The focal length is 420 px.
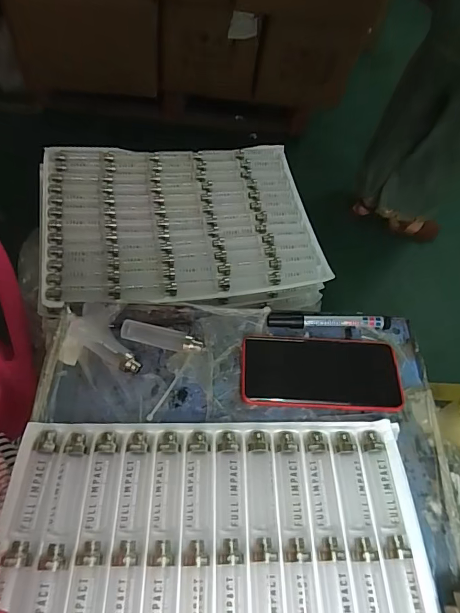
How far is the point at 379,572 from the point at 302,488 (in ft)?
0.266

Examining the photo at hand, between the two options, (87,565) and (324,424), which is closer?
(87,565)

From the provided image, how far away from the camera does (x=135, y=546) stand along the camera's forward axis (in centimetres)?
33.0

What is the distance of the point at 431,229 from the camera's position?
56.21 inches

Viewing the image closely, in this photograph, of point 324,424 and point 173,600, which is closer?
point 173,600

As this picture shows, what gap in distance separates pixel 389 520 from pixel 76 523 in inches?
10.09

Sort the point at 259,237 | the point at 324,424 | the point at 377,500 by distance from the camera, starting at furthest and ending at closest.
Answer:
the point at 259,237
the point at 324,424
the point at 377,500

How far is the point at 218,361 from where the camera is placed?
436 mm

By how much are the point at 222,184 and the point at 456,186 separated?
0.881 metres

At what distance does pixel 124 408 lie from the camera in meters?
0.400

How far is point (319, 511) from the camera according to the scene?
0.348 meters

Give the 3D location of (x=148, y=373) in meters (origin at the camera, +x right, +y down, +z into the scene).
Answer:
(-0.083, 0.068, 0.421)

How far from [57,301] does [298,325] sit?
0.358 meters

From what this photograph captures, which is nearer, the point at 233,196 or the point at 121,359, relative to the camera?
the point at 121,359

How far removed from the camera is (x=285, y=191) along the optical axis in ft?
2.626

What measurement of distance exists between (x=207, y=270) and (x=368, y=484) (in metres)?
0.405

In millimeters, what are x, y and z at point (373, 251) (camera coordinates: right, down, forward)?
(530, -205, 1543)

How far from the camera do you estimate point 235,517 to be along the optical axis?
1.110 feet

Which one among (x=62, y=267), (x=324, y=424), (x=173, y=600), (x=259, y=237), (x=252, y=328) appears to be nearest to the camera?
(x=173, y=600)

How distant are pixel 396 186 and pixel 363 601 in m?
1.327

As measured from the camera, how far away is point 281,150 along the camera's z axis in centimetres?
85.2

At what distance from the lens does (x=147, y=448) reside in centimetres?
36.6

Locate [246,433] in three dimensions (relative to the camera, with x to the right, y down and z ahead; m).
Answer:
(0.015, 0.117, 0.387)
